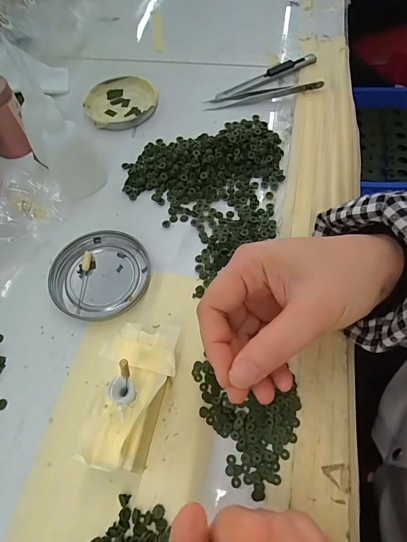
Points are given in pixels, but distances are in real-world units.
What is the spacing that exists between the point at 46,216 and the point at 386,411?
1.268 feet

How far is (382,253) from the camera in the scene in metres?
0.199

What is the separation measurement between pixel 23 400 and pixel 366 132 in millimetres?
1065

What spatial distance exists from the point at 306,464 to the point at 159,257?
18.2cm

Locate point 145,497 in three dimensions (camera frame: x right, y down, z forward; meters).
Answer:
(-0.035, 0.137, 0.215)

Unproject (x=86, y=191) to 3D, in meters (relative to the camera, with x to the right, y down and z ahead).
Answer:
(-0.110, -0.075, 0.334)

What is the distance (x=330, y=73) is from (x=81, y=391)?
0.416 meters

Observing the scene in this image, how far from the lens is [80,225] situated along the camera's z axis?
1.052 feet

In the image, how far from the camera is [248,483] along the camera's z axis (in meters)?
0.216

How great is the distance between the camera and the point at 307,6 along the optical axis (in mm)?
484

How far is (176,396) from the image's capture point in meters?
0.243

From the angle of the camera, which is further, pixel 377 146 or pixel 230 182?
pixel 377 146

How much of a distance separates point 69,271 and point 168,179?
121 mm

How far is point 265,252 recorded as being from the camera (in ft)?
0.674

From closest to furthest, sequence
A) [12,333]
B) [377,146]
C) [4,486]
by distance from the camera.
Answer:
[4,486], [12,333], [377,146]

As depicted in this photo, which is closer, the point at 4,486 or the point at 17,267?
the point at 4,486

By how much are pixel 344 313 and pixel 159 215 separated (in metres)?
0.188

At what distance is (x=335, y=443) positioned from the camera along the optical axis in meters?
0.223

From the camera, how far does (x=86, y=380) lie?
0.826ft

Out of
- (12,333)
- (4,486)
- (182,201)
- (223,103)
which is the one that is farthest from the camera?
(223,103)

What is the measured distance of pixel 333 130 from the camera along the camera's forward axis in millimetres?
359

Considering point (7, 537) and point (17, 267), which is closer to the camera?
point (7, 537)

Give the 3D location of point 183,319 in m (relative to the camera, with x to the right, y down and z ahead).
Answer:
(-0.015, 0.037, 0.270)
